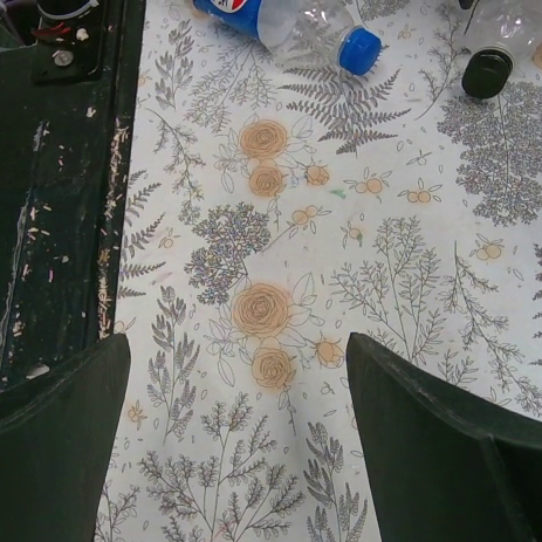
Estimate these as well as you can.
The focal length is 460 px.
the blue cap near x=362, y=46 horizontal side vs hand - right
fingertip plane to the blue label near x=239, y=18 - 333 mm
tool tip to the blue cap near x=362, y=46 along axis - 275 mm
